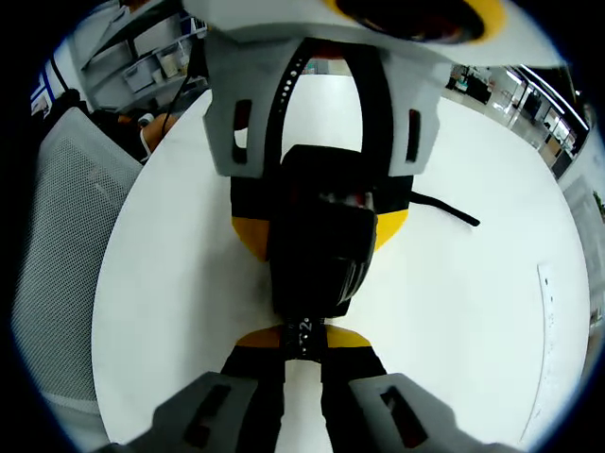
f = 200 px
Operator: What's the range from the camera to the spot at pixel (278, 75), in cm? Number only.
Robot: 5.2
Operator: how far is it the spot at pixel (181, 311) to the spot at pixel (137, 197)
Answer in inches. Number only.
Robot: 6.8
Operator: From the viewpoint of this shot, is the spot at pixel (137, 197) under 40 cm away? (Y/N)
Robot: Y.
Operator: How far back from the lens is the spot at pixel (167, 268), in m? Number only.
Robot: 0.147
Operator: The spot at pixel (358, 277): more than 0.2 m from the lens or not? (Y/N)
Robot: N.
